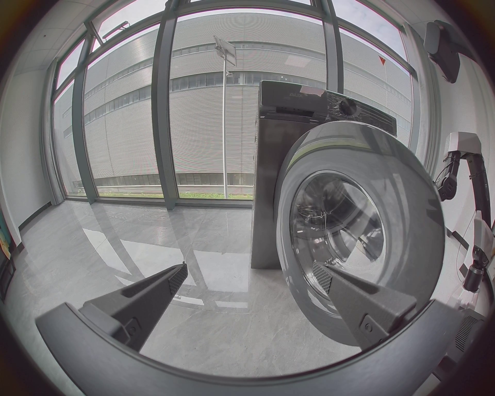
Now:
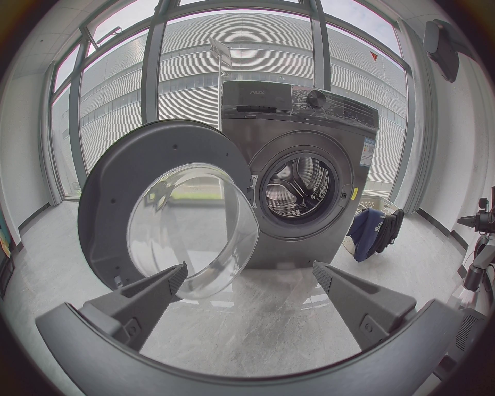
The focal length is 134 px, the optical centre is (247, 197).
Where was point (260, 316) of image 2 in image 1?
[285, 315]
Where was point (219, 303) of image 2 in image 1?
[243, 304]
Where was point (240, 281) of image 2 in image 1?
[262, 282]
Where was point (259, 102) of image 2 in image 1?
[298, 105]
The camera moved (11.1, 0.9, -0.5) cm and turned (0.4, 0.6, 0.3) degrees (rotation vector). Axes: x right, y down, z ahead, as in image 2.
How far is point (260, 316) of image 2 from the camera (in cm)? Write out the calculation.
Match in image 1: (285, 315)
Lens distortion: too large to triangulate
Depth by eye ≈ 46.4 cm
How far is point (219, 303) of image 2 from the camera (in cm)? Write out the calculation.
Match in image 1: (243, 304)
Lens distortion: too large to triangulate
Depth by eye ≈ 51.3 cm
